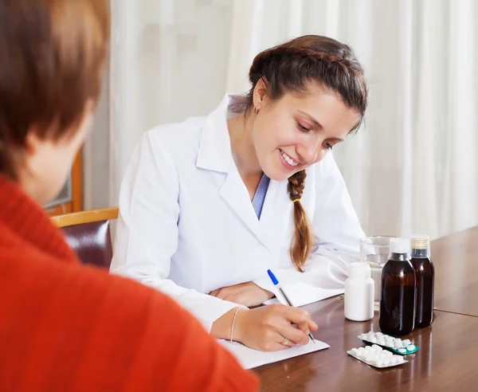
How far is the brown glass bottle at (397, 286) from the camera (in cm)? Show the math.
Edge pixels: (400, 237), (397, 336)
Actual span ~ 17.9 cm
Apparent span = sqrt((400 - 397)**2 + (336 - 237)**2) = 99 px
Focal length ~ 640 px
Depth = focal length * actual span / apparent span = 640 * 17.9 / 99 = 115.7 cm
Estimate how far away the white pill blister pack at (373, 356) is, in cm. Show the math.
Edge pixels: (347, 352), (407, 361)
Actual span ~ 10.0 cm
Apparent span = sqrt((407 - 347)**2 + (361 - 352)**2) = 61 px
Depth = focal length * actual span / apparent span = 640 * 10.0 / 61 = 104.9 cm
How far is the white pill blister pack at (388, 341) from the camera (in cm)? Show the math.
Edge pixels: (358, 335), (417, 350)
Actual span ~ 10.5 cm
Apparent span = sqrt((417 - 358)**2 + (350 - 335)**2) = 61 px
Depth = focal length * actual span / apparent span = 640 * 10.5 / 61 = 110.2 cm
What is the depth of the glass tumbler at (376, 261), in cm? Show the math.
Edge pixels: (382, 236), (375, 310)
Actual span ~ 16.0 cm
Apparent span = sqrt((382 - 375)**2 + (310 - 236)**2) = 74 px
Depth = focal length * actual span / apparent span = 640 * 16.0 / 74 = 138.4 cm
